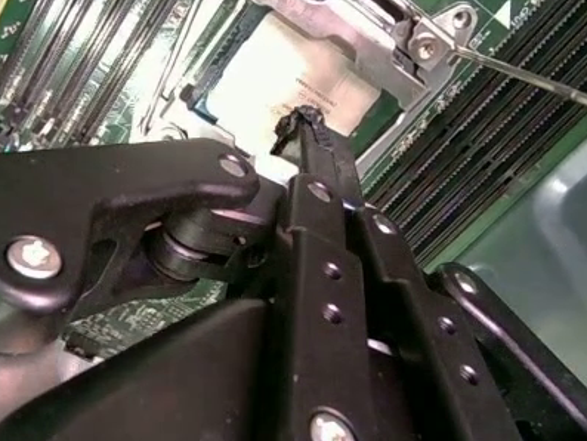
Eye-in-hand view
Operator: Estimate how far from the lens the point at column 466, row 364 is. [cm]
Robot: 9.1 cm
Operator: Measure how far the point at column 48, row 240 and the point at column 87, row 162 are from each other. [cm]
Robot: 2.2 cm
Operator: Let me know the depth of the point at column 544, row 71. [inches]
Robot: 7.3 in
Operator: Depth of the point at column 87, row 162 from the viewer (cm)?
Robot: 9.4 cm
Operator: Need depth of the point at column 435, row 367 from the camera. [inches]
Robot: 3.5 in
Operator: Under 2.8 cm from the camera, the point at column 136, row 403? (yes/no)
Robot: no
